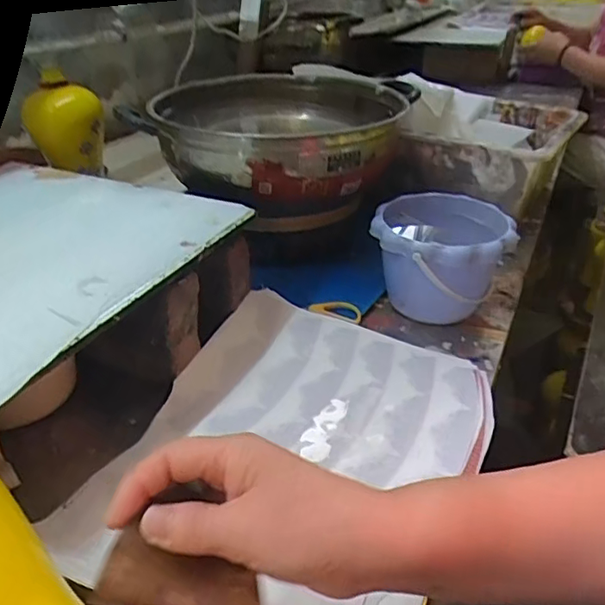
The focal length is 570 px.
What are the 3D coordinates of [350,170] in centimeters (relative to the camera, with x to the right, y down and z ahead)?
(5.5, -15.1, 64.9)

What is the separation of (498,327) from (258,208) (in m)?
0.318

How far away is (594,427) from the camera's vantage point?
64.1 cm

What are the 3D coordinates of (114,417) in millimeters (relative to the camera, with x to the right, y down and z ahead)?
(-175, 107, 527)

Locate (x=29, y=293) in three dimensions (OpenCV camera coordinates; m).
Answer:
(-0.226, -0.007, 0.470)

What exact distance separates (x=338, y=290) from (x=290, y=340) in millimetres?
136

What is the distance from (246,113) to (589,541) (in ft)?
2.686

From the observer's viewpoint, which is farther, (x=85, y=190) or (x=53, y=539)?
(x=85, y=190)

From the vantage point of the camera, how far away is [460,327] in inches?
26.39

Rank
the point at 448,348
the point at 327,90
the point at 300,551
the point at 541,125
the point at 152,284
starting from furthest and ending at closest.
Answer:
the point at 541,125 > the point at 327,90 > the point at 448,348 > the point at 152,284 > the point at 300,551

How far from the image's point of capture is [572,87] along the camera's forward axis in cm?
223.1

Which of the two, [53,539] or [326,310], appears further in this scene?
[326,310]

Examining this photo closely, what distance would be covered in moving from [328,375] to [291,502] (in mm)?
327

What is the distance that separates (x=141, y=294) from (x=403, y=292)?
30.6 cm

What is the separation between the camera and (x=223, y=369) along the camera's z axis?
575mm

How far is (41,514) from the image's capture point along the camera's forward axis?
1.451 feet

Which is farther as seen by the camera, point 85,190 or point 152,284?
point 85,190

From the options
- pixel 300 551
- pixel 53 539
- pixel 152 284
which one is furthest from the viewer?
pixel 152 284

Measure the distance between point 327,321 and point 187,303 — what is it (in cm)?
18.5

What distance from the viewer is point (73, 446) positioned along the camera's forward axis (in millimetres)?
497

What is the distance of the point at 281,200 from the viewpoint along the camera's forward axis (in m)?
0.661

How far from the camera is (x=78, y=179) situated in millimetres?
683

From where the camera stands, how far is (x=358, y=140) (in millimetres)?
643
